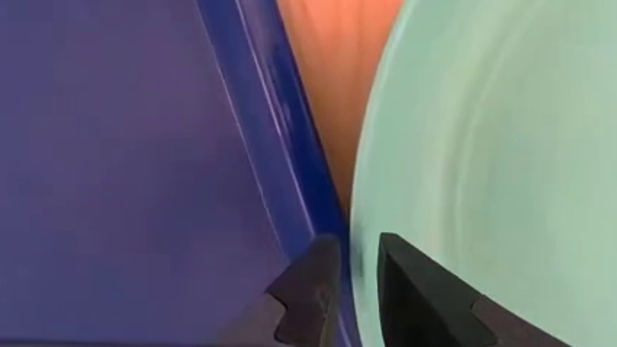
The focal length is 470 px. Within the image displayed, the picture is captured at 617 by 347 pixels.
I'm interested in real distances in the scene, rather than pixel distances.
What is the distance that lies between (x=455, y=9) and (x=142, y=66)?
0.294 feet

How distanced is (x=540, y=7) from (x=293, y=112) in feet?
0.24

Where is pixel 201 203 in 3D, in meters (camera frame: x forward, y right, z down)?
(0.146, -0.033, 0.009)

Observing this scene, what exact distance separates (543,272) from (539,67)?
2.36 inches

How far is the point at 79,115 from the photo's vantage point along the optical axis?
0.14 m

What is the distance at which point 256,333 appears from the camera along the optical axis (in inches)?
2.43

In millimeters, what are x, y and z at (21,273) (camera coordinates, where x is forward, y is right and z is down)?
(150, -92, 32)

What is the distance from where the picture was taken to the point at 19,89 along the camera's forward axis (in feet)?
0.46

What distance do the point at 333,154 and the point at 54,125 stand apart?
0.279 feet

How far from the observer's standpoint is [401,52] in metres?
0.12

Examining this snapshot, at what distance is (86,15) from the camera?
0.14 m

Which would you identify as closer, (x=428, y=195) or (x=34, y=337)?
(x=428, y=195)

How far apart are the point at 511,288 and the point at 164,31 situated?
12.8 centimetres

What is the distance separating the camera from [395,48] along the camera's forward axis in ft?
0.38

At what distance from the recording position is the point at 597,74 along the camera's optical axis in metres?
0.13

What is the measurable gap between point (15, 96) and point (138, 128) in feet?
0.12

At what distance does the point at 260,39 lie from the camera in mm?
133

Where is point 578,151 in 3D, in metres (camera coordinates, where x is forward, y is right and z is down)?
(0.133, 0.078, -0.006)

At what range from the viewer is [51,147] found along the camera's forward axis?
0.14 meters

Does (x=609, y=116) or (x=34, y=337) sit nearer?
(x=609, y=116)
